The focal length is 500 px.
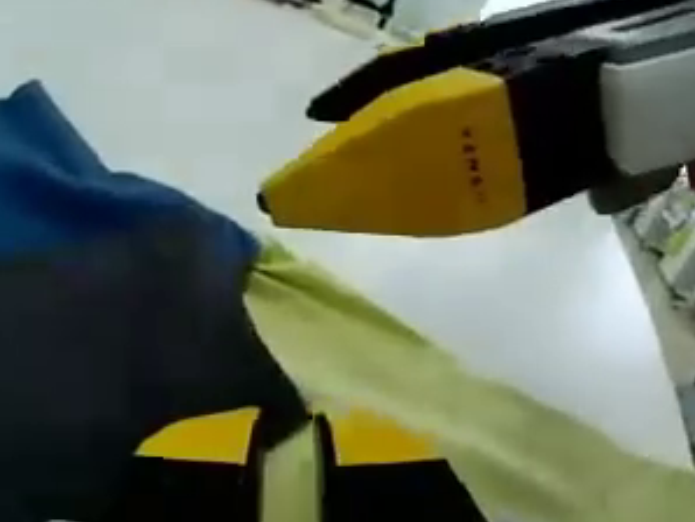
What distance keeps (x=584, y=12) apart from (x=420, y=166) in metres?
0.100

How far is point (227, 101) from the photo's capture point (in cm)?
34.6

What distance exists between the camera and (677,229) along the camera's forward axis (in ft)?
11.597

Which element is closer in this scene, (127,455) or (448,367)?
(127,455)

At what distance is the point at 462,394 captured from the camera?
18.3 centimetres

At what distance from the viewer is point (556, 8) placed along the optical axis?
0.132 m

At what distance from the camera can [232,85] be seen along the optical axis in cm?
38.5

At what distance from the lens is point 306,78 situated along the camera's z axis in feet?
1.696

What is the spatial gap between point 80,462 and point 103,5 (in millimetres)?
536

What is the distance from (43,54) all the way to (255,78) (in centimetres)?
20.2

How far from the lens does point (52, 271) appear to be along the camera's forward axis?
0.438ft

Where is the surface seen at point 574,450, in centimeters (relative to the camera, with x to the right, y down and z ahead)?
(9.5, 8.0, 17.9)

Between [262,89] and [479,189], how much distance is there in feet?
1.198

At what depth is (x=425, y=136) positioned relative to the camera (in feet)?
0.248

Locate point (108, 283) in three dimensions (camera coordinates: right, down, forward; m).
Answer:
(-0.073, 0.008, 0.141)

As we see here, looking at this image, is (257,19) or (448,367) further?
(257,19)
